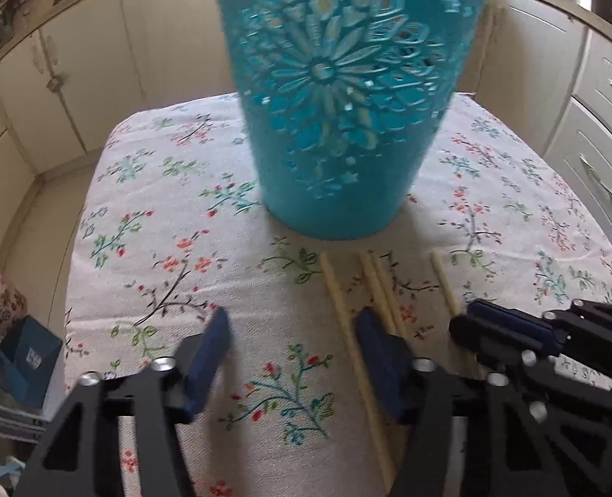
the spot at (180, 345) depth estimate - 8.6 centimeters
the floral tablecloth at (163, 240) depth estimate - 14.8 centimeters
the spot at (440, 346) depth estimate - 11.8 centimeters
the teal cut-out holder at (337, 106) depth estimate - 8.2 centimeters
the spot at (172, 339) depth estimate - 11.5 centimeters
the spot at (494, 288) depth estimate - 13.6 centimeters
